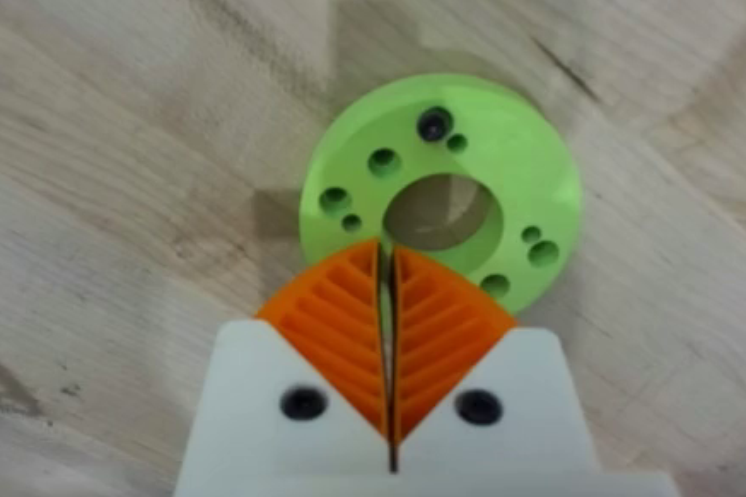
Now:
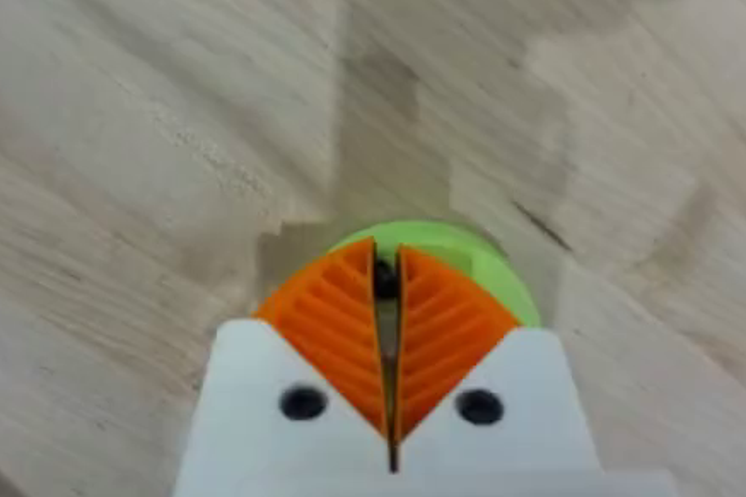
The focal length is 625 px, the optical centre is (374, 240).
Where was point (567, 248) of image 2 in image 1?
[594, 98]
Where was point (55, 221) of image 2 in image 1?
[9, 60]
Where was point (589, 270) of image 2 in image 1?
[617, 124]
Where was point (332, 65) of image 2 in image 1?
out of view
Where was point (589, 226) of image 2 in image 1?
[621, 71]
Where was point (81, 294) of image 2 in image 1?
[46, 148]
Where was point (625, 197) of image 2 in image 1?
[665, 36]
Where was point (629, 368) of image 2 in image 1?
[652, 236]
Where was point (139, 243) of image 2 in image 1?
[107, 87]
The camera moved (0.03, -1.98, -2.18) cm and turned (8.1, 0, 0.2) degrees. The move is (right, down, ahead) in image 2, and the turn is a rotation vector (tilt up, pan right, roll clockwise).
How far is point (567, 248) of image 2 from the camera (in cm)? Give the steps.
Match in image 1: (594, 98)
Lens distortion: small
Without the rotation = (594, 98) rotated by (-8.1, 0, -0.2) degrees = (589, 188)
Disparity in y = 188 - 248 = -60 px
Pixels from centre = 188 - 240 = -52 px
Depth = (focal length * move down - pixels from centre * move ahead) / disparity = (625 * (-1.98) - (-52) * (-2.18)) / (-60) = (-1237.5 - 113.36) / (-60) = -1350.86 / (-60) = 22.5 cm
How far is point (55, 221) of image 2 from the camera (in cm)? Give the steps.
Match in image 1: (9, 60)
Lens distortion: small
Without the rotation = (9, 60) rotated by (-8.1, 0, -0.2) degrees = (19, 154)
Disparity in y = 154 - 221 = -67 px
Pixels from centre = 154 - 240 = -86 px
Depth = (focal length * move down - pixels from centre * move ahead) / disparity = (625 * (-1.98) - (-86) * (-2.18)) / (-67) = (-1237.5 - 187.48) / (-67) = -1424.98 / (-67) = 21.3 cm
